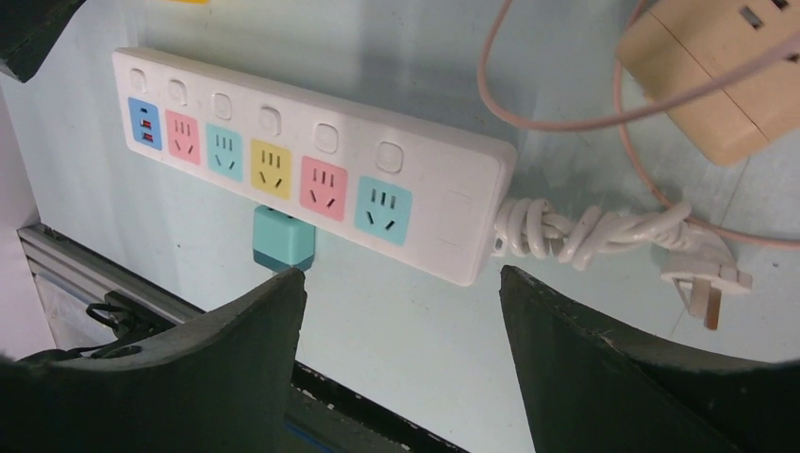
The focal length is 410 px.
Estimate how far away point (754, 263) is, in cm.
18.2
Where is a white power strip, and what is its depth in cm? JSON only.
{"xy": [390, 178], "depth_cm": 22.1}
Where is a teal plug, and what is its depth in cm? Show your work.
Pixel: (284, 235)
Edge pixels: (253, 238), (314, 238)
Apparent size = 314 - 253 = 61 px
Real size: about 4.5 cm
Distance from the camera = focal length * real size / apparent size = 410 * 4.5 / 61 = 30.2 cm
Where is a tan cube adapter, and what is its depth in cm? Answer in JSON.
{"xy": [692, 38], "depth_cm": 12.2}
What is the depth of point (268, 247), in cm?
29.1
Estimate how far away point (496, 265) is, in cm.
24.2
